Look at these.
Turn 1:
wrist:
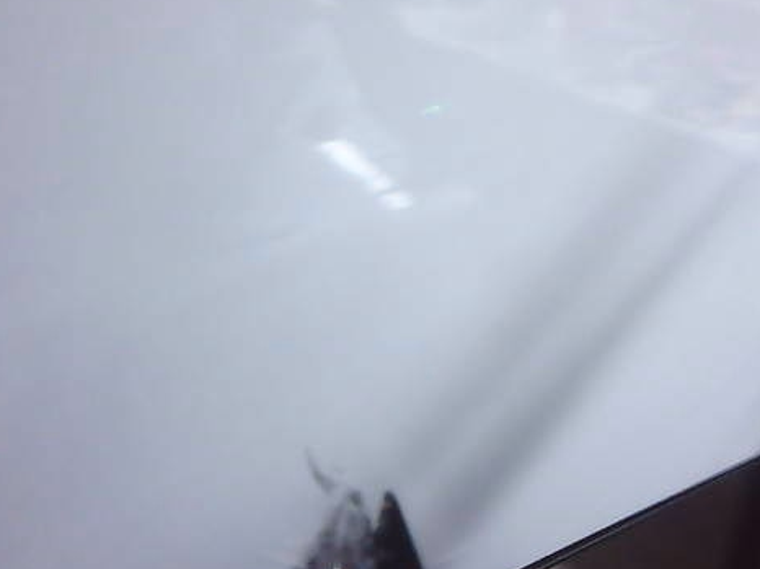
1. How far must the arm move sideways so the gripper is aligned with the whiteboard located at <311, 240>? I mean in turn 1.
left by 6.2 cm
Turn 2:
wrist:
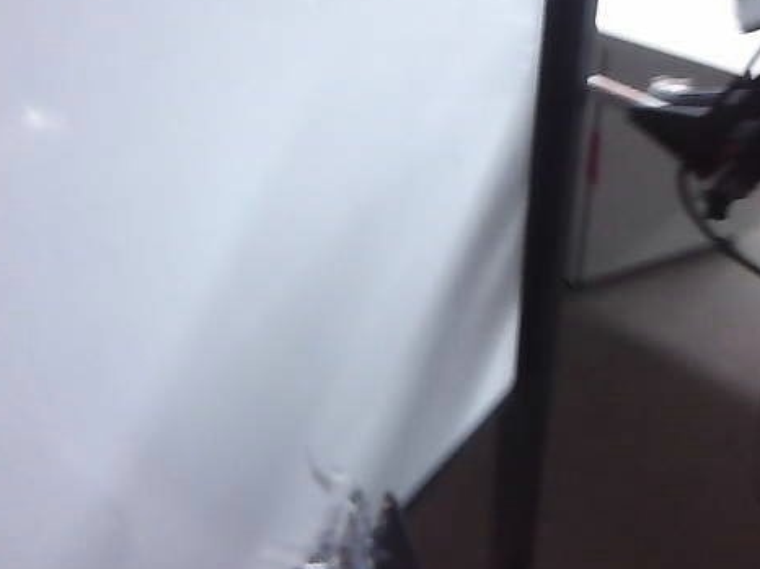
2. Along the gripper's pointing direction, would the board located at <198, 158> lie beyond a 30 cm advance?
no
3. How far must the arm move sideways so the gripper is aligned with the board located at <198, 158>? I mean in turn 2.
left by 7.6 cm
